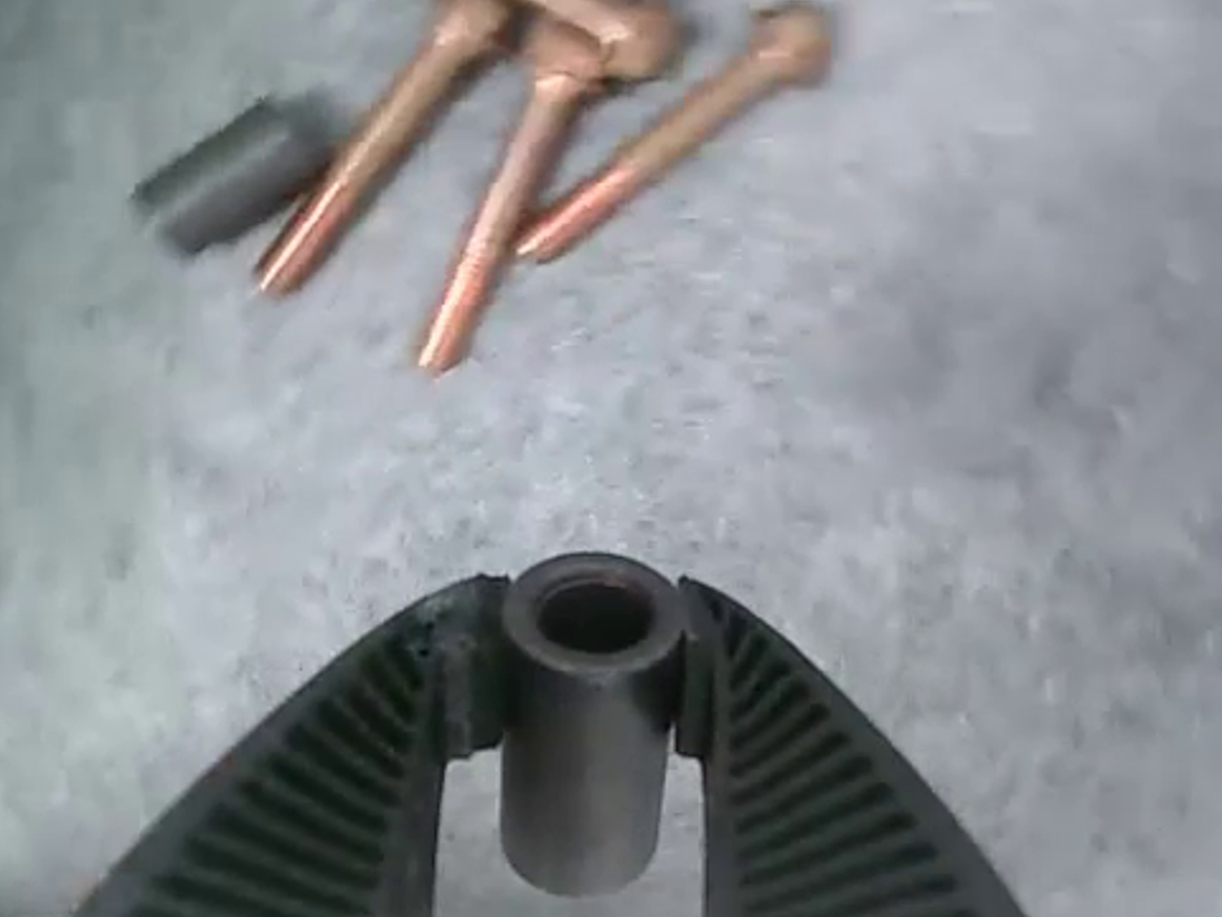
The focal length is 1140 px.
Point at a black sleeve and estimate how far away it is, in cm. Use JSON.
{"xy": [583, 765], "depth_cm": 12.4}
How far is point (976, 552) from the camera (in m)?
0.27
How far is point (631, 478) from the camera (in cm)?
26.1
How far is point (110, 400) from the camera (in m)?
0.25
